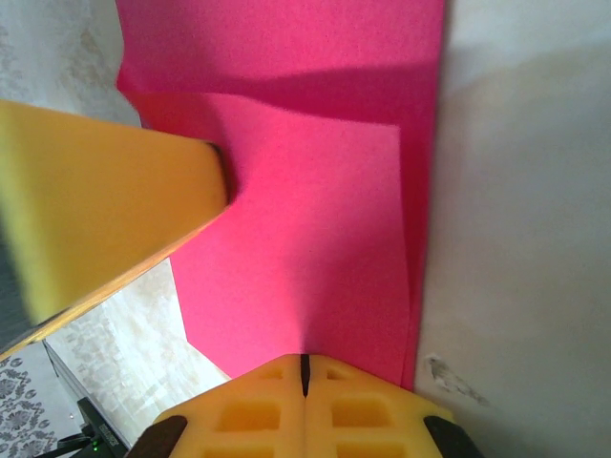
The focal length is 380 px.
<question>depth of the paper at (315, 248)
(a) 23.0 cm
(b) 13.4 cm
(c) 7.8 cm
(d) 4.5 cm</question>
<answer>c</answer>
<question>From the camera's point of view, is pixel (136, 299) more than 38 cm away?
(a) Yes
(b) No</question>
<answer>b</answer>
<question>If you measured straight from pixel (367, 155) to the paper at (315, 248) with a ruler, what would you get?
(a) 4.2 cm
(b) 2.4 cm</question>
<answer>b</answer>
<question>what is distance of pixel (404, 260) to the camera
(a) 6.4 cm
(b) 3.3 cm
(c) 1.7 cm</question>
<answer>a</answer>
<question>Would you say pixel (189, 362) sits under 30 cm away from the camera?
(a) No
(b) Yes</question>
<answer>b</answer>
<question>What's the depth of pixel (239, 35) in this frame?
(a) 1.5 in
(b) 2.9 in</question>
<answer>b</answer>
